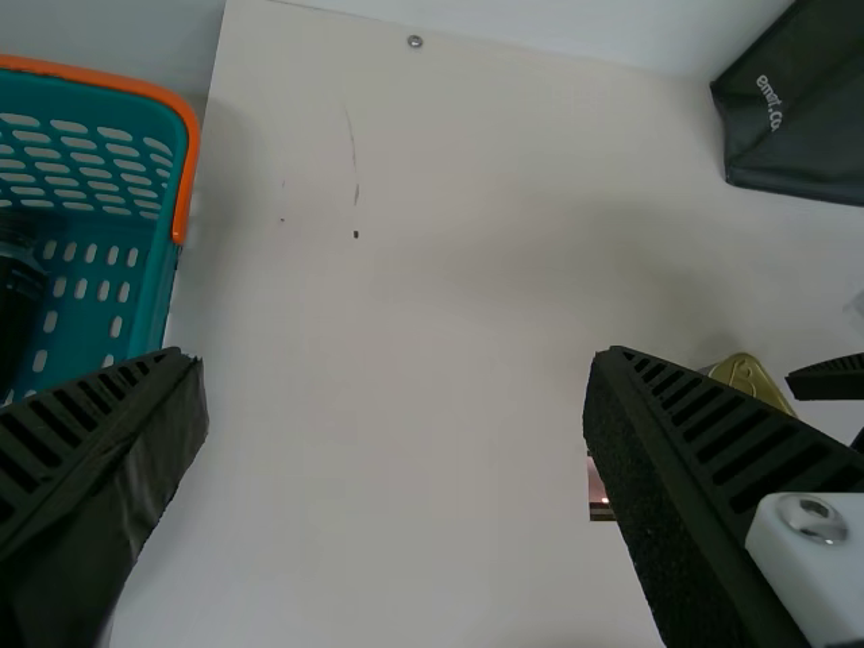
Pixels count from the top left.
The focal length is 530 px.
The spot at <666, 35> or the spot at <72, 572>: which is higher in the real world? The spot at <72, 572> is higher.
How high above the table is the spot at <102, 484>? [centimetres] It's 29.9cm up.
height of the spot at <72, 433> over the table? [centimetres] Its height is 29.3cm.
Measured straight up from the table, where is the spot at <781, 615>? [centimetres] Its height is 32.9cm.
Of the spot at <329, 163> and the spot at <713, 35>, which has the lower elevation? The spot at <329, 163> is lower.
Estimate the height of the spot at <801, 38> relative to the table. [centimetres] Its height is 10.3cm.
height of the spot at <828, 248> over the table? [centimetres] It's 0.0cm up.
